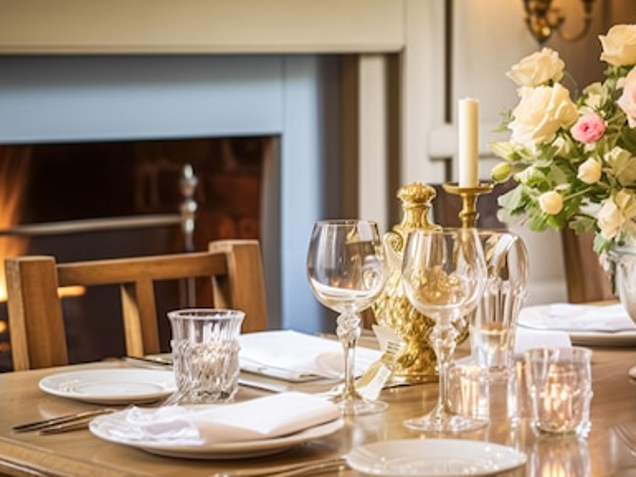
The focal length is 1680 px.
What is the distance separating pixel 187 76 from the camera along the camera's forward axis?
165 inches

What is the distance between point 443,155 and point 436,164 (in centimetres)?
3

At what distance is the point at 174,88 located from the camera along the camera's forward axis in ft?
13.7

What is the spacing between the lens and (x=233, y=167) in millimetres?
4412

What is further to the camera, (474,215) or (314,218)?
(314,218)

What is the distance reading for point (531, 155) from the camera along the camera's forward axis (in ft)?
7.25

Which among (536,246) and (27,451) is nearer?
(27,451)

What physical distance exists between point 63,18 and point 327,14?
0.71 metres

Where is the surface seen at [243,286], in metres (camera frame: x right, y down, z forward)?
(-0.11, 0.07, 2.60)

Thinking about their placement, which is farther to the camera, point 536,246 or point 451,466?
point 536,246

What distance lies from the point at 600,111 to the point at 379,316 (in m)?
0.39

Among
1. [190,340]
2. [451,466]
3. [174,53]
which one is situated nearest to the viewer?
[451,466]

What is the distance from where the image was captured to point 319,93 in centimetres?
440

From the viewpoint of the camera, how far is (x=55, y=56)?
3971 mm

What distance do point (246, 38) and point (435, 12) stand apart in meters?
0.60

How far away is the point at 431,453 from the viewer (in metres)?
1.65

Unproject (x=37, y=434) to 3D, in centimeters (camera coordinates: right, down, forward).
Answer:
(-31, 22, 187)

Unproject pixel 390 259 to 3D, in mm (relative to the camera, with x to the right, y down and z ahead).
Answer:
(94, 28, 2174)

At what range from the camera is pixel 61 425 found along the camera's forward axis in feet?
6.23

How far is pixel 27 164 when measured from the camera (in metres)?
4.16

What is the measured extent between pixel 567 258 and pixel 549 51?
1.02 meters

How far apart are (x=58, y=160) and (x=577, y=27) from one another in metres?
1.55

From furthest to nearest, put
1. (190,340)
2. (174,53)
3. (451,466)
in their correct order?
(174,53)
(190,340)
(451,466)
